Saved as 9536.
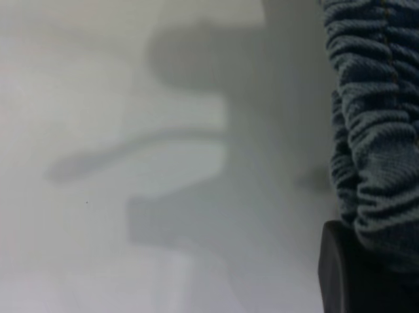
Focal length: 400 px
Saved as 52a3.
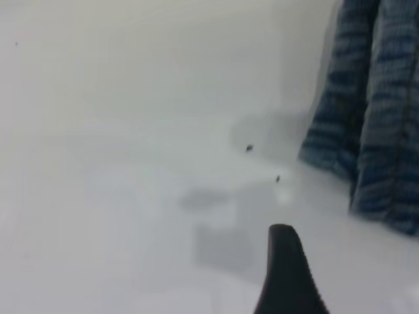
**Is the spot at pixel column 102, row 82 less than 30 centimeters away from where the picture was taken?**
Yes

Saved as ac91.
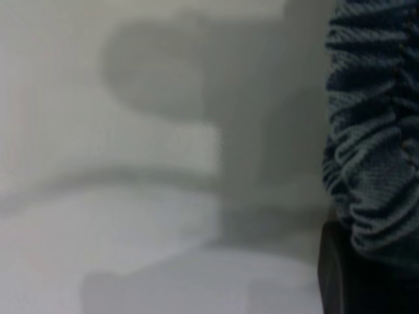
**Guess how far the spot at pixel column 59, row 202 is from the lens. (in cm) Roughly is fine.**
Approx. 11 centimeters

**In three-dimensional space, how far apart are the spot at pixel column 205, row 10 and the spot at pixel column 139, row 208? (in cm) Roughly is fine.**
Approx. 6 centimeters

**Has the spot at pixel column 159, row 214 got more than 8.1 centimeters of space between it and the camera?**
Yes

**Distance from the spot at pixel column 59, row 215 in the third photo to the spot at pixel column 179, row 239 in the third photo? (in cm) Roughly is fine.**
Approx. 3 centimeters

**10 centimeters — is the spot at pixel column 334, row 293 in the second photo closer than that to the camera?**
No

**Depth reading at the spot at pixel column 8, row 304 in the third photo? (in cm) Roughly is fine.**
Approx. 11 centimeters

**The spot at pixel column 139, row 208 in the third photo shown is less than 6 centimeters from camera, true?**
No

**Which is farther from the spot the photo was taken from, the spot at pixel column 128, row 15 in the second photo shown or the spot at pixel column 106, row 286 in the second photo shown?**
The spot at pixel column 128, row 15 in the second photo shown

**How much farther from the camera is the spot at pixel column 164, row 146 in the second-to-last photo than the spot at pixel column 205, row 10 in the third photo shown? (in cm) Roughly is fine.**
12 centimeters

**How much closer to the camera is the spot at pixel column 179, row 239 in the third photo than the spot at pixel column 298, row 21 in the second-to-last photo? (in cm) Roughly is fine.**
13 centimeters

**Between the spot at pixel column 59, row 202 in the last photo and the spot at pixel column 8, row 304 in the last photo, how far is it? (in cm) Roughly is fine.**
Approx. 3 centimeters

